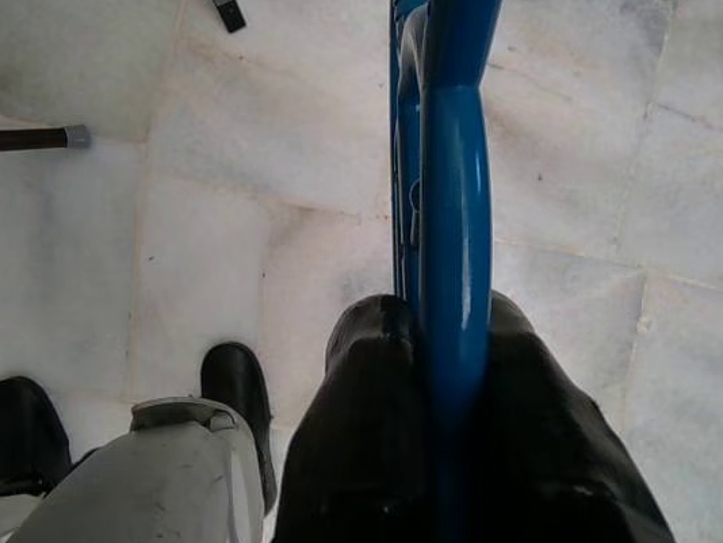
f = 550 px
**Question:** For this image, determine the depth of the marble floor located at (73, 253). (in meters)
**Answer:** It's 0.624 meters away.

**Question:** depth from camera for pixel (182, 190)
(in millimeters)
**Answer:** It's about 630 millimeters away.

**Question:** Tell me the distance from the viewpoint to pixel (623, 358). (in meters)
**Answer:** Close to 0.681 meters.

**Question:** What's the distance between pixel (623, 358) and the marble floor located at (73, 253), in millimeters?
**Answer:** Looks like 677 millimeters.

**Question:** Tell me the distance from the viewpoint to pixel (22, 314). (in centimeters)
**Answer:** Looks like 62.4 centimeters.

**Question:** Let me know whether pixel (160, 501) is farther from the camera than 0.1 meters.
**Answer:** yep

